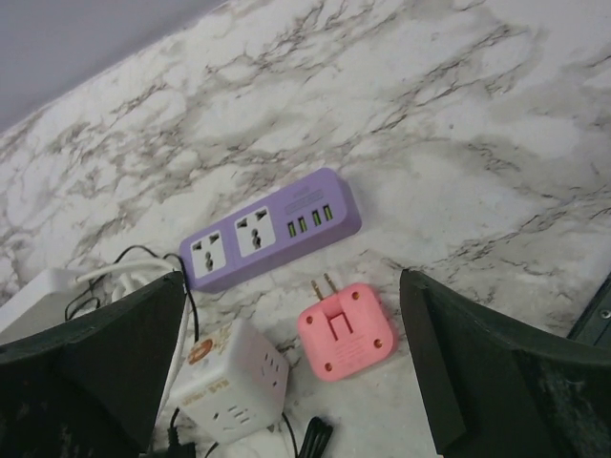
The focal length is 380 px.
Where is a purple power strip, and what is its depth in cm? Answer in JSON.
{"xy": [308, 215], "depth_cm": 28.3}
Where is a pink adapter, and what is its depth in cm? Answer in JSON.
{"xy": [347, 333], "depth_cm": 26.3}
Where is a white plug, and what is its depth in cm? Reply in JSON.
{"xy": [230, 385], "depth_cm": 23.4}
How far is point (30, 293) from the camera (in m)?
0.391
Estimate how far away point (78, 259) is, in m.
0.449
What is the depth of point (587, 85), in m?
0.245
